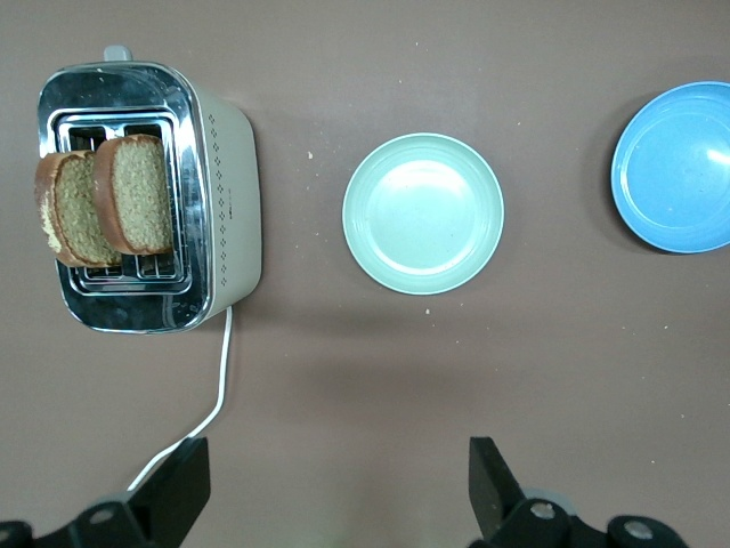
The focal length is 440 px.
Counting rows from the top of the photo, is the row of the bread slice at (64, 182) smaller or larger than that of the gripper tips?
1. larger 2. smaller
2
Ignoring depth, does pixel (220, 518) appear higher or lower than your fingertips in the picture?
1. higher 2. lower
2
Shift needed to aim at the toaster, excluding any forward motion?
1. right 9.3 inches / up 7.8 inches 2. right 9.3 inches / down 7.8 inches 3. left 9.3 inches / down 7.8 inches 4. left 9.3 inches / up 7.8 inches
4
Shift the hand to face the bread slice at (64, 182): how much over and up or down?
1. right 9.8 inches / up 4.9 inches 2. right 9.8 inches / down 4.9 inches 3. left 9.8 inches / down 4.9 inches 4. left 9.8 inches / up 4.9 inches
4
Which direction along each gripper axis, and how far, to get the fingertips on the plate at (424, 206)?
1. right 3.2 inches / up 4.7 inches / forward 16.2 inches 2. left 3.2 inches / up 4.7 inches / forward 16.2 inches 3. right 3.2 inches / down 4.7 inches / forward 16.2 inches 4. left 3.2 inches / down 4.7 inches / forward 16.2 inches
1
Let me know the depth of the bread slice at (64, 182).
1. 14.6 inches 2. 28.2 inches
1
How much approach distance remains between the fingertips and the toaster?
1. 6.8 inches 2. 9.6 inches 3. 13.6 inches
2
